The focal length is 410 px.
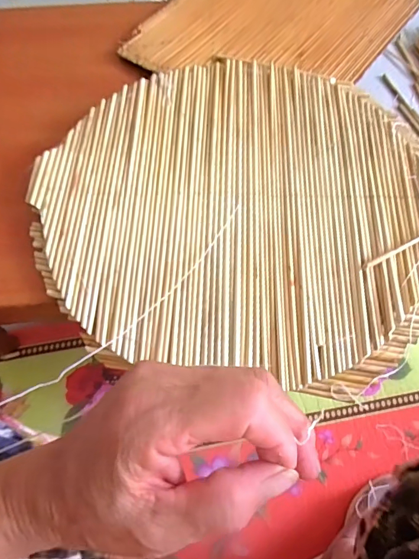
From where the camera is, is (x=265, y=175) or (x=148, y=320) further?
(x=265, y=175)

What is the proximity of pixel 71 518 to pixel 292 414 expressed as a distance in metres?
0.103

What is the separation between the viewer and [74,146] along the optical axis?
26.18 inches

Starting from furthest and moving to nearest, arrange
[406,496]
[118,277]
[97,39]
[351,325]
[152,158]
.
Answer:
1. [97,39]
2. [152,158]
3. [118,277]
4. [351,325]
5. [406,496]

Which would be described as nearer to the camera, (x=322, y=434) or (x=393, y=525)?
(x=393, y=525)

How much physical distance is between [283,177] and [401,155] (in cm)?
18.5

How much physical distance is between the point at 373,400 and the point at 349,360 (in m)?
0.240

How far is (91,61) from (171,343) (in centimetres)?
56.5

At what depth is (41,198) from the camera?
24.46 inches

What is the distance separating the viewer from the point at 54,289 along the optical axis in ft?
1.880

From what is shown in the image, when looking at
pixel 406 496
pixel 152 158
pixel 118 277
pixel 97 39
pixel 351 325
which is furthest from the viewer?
pixel 97 39

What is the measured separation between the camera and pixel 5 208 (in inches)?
25.15

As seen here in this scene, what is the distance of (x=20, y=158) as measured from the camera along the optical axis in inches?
27.04

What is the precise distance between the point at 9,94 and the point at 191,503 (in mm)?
778

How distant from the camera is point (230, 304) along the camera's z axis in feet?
1.804

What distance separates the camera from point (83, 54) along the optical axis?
2.620 ft

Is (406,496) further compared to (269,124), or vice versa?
(269,124)

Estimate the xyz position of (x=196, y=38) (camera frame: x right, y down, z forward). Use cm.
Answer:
(-2.1, -44.9, 81.0)

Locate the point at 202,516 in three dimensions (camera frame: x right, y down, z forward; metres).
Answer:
(-0.003, 0.094, 0.158)

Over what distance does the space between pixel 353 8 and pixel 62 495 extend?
969 millimetres

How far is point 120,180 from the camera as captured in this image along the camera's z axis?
2.106 ft

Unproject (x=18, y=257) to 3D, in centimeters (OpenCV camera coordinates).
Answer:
(-26.6, -2.9, 61.0)

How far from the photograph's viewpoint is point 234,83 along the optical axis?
710 millimetres
